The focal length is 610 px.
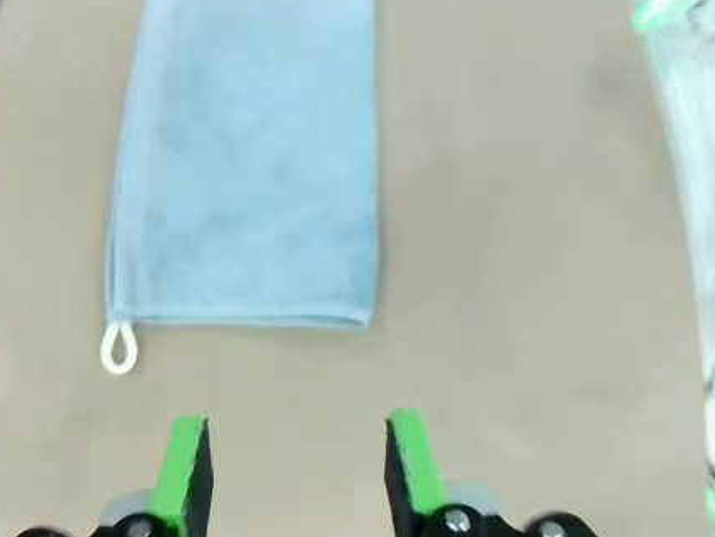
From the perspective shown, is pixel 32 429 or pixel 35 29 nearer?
pixel 32 429

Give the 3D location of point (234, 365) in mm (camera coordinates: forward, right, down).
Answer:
(367, -76, 60)

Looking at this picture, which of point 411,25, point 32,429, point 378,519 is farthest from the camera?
point 411,25

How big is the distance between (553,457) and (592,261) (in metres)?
0.156

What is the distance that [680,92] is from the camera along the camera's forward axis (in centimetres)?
75.6

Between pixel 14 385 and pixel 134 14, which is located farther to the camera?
pixel 134 14

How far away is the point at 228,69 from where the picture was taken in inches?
16.51

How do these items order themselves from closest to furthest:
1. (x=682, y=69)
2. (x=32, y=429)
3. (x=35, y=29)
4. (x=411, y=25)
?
(x=32, y=429)
(x=35, y=29)
(x=411, y=25)
(x=682, y=69)

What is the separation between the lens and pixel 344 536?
35.5 cm

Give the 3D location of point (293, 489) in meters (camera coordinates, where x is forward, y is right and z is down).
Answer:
(0.355, -0.038, 0.136)

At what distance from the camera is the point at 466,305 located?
420 millimetres

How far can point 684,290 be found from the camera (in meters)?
0.482

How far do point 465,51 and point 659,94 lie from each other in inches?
8.66

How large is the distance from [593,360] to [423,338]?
0.142 metres

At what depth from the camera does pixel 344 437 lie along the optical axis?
373 mm

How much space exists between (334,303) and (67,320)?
0.564 ft

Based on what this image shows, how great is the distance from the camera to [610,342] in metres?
0.446

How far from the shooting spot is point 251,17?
1.434 feet

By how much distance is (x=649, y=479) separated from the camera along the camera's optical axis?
42.4 centimetres

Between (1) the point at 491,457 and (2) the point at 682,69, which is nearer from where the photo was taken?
(1) the point at 491,457

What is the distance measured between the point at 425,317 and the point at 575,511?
0.184 meters

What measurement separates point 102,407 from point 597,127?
454mm

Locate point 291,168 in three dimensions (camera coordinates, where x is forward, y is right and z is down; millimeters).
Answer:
(411, -45, -69)
